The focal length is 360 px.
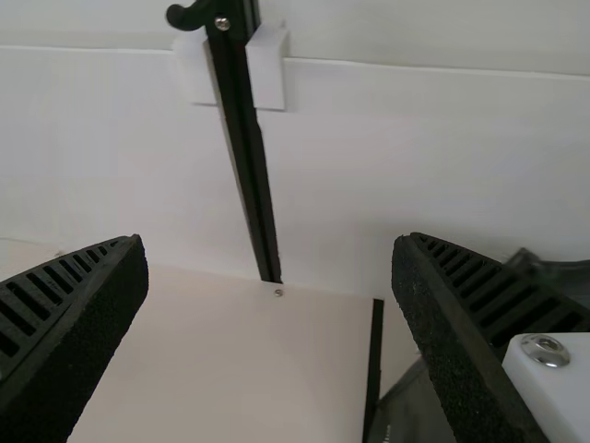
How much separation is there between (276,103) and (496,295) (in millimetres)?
306

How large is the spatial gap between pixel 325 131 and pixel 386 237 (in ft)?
0.593

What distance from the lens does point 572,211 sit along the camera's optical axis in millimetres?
385

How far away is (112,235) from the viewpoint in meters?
0.628

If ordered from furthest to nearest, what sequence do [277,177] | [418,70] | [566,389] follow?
[277,177], [418,70], [566,389]

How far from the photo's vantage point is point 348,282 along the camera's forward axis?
22.99 inches

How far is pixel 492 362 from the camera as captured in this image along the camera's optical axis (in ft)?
0.211

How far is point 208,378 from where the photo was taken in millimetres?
536

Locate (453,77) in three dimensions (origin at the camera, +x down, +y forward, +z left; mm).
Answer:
(-121, 302, -132)

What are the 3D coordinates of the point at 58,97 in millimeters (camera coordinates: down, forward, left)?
(-142, 412, 273)

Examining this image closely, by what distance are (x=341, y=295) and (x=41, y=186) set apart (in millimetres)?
510

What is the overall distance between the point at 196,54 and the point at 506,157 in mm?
309

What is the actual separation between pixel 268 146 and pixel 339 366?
343mm

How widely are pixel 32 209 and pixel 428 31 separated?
2.167ft

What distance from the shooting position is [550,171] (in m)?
0.352

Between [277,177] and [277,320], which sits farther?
[277,320]

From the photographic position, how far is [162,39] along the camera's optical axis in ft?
1.246

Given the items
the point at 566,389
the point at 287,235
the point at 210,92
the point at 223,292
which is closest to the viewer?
the point at 566,389

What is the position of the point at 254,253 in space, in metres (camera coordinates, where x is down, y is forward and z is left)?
(0.051, 0.579, 0.065)

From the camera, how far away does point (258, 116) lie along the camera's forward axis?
372 millimetres

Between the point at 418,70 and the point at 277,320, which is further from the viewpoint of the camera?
the point at 277,320

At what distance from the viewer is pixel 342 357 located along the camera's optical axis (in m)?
0.546

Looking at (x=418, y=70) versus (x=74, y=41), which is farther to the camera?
(x=74, y=41)
